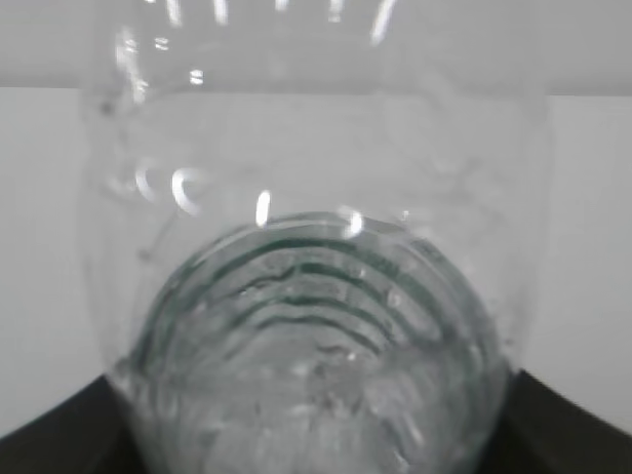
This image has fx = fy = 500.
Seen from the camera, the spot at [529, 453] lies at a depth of 2.6 inches.
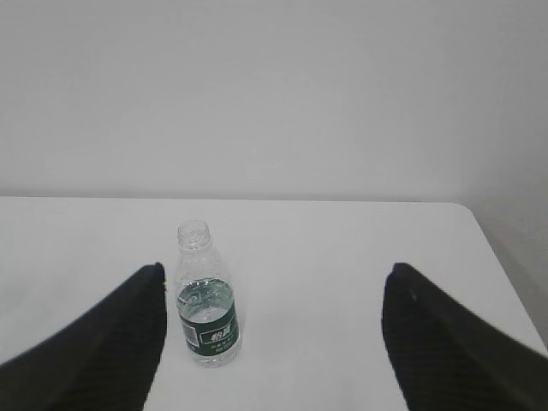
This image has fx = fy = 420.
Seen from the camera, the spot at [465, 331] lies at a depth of 3.2 inches.
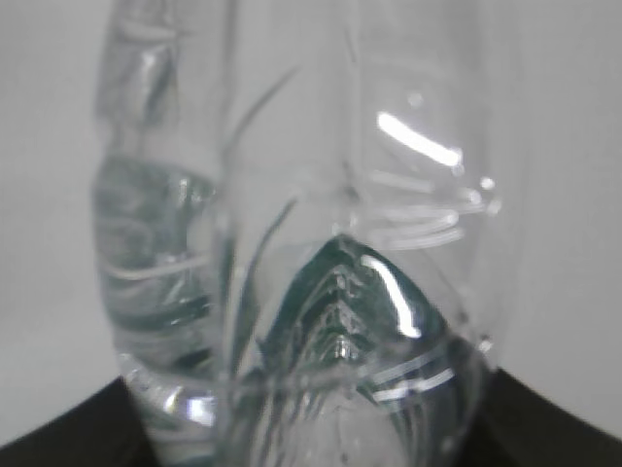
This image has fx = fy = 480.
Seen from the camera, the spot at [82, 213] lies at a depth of 10.6 inches.
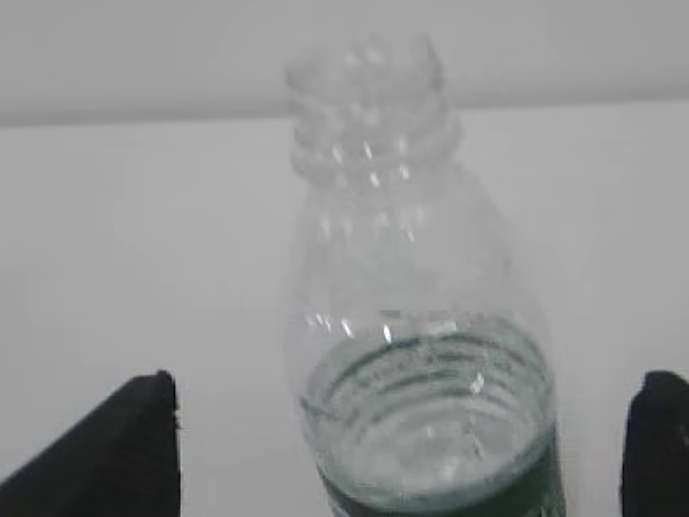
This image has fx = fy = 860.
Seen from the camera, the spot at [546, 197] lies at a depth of 16.1 inches.
